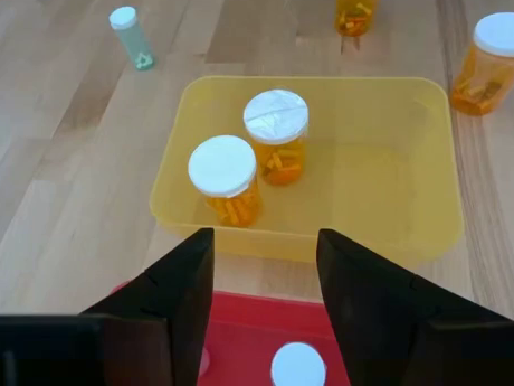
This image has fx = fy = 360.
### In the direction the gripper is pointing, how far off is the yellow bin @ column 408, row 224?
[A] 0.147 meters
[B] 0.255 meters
[A] 0.147 meters

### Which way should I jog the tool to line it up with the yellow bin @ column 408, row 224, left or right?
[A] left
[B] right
[B] right

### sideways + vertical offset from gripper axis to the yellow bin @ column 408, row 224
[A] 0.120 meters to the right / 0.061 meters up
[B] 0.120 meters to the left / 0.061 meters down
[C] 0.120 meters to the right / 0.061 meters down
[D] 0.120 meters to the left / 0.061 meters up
[C] 0.120 meters to the right / 0.061 meters down

